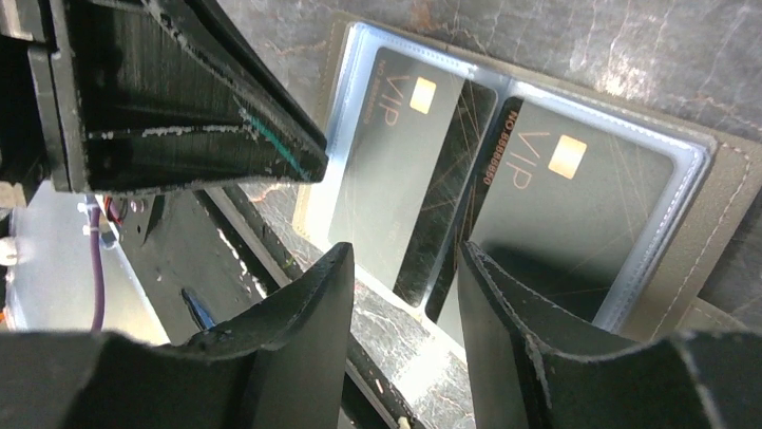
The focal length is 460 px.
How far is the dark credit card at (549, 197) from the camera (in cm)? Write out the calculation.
True size ≈ 5.0 cm
Opposite edges: (484, 163), (634, 241)
Apparent size = √((634 - 484)² + (241 - 163)²) = 169 px
Depth = focal length × true size / apparent size = 460 × 5.0 / 169 = 13.6 cm
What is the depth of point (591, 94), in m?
0.134
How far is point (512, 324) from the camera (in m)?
0.080
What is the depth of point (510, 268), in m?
0.147
